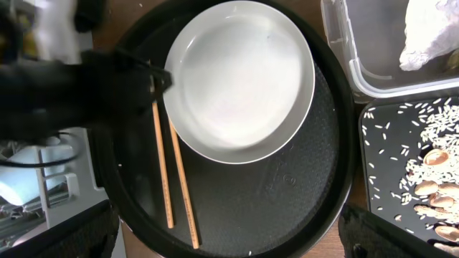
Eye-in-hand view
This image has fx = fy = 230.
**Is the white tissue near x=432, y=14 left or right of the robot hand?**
Right.

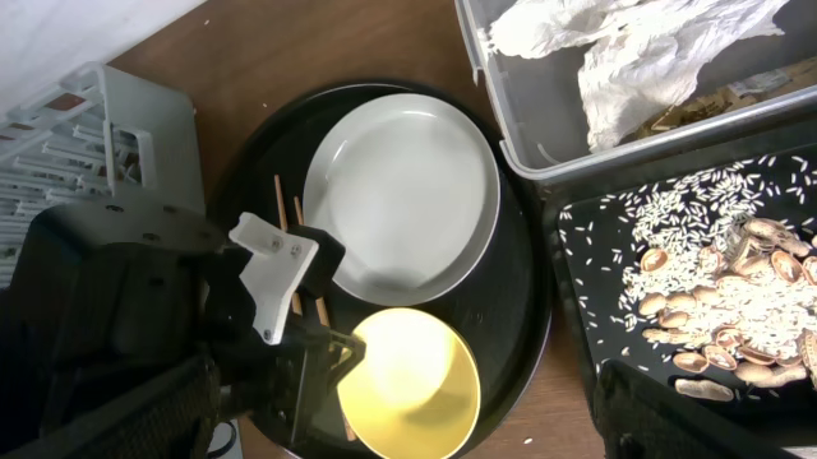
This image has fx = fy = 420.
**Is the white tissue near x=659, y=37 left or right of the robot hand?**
Right.

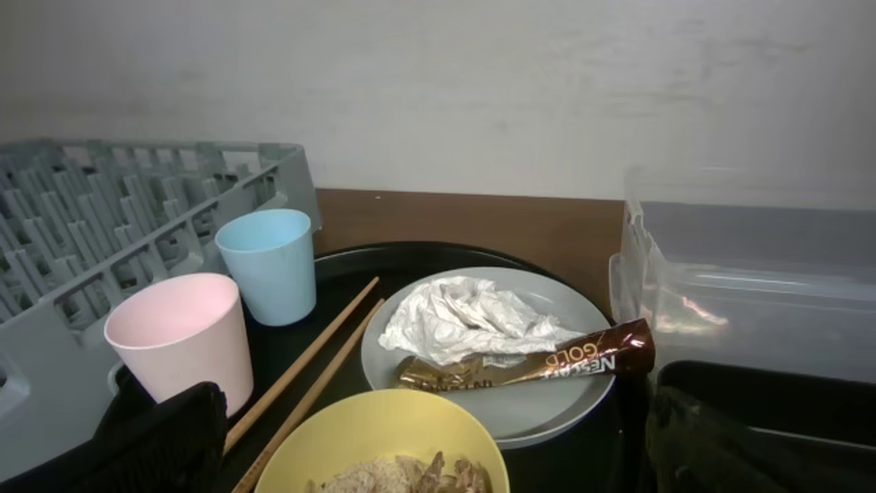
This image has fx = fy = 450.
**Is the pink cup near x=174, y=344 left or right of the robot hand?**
Left.

